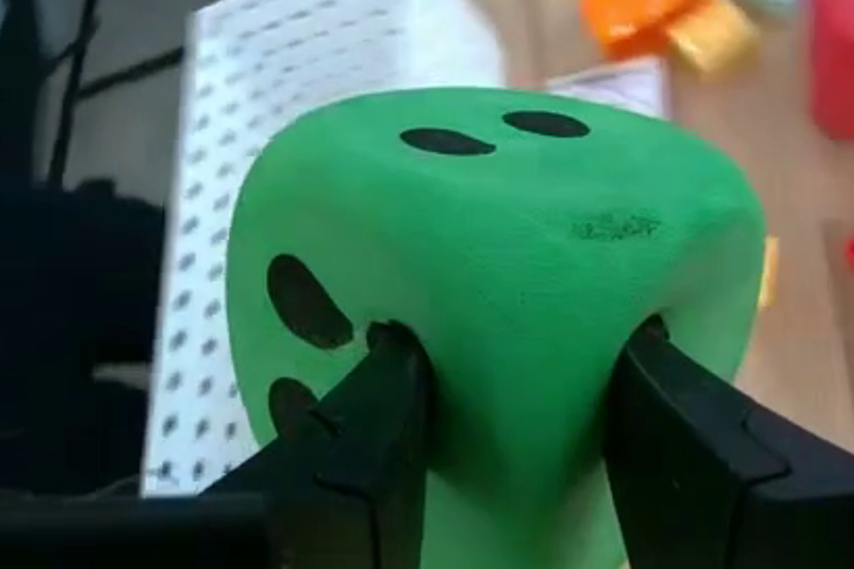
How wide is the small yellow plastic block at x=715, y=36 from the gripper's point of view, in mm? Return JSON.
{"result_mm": 37}
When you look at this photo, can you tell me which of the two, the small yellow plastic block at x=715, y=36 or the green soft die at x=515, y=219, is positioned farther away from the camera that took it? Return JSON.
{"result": "small yellow plastic block"}
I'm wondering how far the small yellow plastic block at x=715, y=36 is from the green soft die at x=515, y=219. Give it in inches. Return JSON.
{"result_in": 12.5}
